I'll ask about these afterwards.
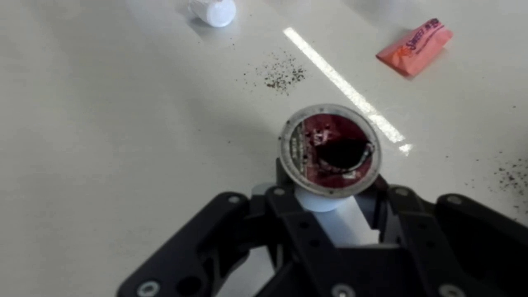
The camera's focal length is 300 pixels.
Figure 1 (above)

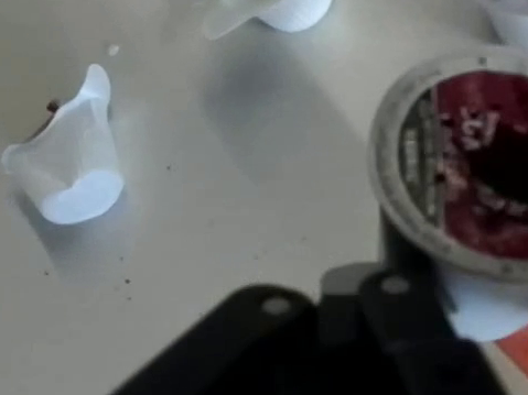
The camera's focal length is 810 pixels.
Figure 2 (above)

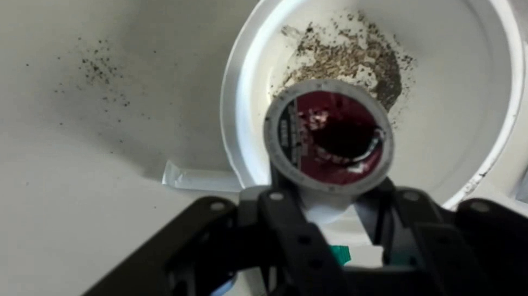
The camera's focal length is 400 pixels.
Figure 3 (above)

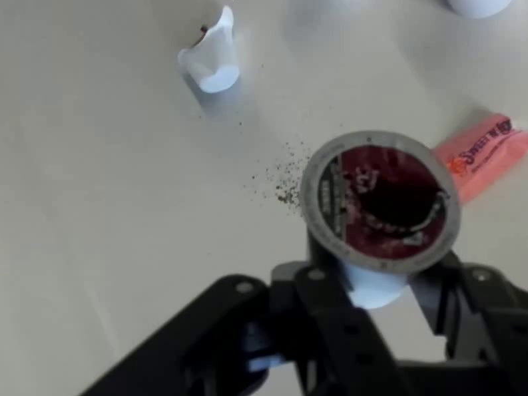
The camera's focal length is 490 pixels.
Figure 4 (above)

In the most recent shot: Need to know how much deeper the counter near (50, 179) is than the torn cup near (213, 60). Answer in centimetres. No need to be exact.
Around 8cm deeper.

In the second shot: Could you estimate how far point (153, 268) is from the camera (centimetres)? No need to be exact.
Close to 26cm.

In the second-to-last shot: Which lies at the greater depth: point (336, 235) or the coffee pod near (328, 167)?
Point (336, 235).

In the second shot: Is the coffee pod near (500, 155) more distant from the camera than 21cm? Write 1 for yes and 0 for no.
0

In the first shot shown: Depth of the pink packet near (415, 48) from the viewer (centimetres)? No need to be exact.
I'd estimate 22cm.

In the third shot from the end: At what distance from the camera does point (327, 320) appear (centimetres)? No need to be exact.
13cm or so.

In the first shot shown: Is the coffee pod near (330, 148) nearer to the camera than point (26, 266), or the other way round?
The coffee pod near (330, 148) is nearer the lens.

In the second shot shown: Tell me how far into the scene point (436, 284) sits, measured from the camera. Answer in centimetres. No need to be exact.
Around 14cm.

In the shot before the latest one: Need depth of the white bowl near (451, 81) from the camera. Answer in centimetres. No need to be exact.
Depth: 23cm.

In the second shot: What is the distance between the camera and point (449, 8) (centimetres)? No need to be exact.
Around 24cm.

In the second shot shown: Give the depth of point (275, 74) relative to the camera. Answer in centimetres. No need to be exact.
It's roughly 26cm from the lens.

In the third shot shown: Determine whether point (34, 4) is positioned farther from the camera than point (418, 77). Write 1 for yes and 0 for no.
0

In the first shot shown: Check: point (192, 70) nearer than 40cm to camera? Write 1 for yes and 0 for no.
1

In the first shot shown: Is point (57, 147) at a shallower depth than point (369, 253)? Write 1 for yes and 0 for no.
0

